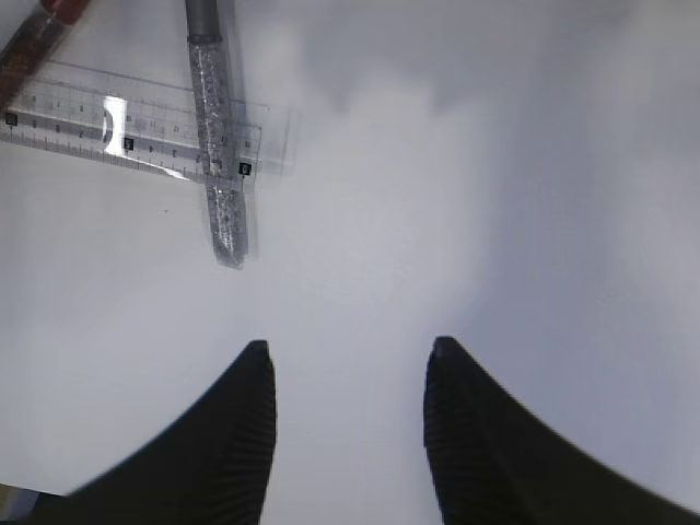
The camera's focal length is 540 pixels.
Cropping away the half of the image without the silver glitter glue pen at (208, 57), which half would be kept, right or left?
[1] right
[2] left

2

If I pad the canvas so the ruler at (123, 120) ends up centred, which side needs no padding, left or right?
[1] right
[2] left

1

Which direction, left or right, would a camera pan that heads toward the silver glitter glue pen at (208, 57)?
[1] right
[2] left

2

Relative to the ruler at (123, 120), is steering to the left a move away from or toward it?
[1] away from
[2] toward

2

